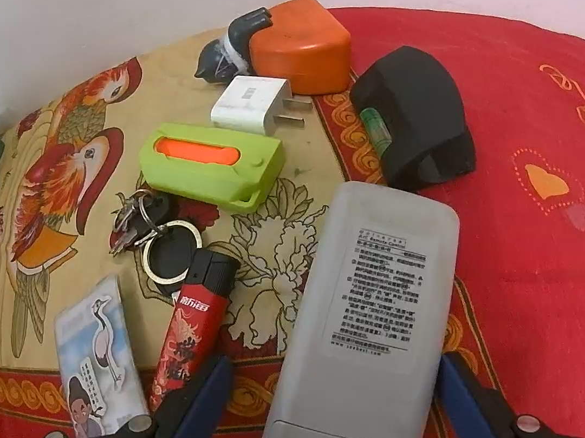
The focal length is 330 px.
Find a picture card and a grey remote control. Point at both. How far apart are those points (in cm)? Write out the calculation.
Picture card: pixel (101, 365), depth ≈ 11.0 cm
Grey remote control: pixel (358, 354), depth ≈ 10.2 cm
Difference in the image plane ≈ 10.5 cm
Depth difference = 11.0 − 10.2 = 0.8 cm
Straight-line distance = √(difference in the image plane² + depth difference²) = √(10.5² + 0.8²) = 10.5 cm
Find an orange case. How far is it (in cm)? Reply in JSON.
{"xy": [304, 47], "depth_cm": 13.6}
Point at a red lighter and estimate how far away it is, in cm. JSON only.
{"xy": [193, 327], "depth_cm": 11.2}
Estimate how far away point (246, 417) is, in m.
0.113
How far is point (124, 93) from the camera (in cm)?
18.0
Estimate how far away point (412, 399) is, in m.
0.097
